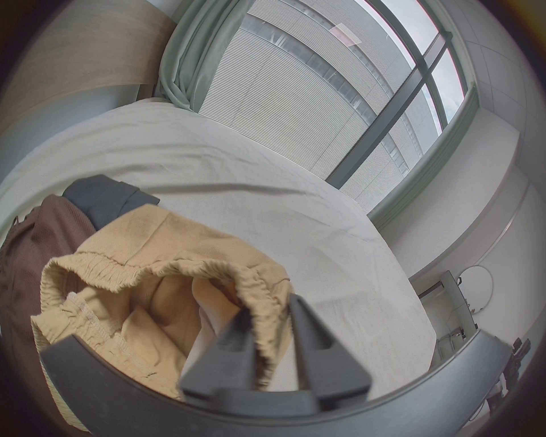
Would you say pixel column 367, row 266 sits under 1 m away from the camera? True or false?
=> True.
Camera-to-pixel column 176, row 98 range?
=> 0.587 m.
I need to know if pixel column 359, row 253 is closer than 1 m to the camera. True or false?
=> True.
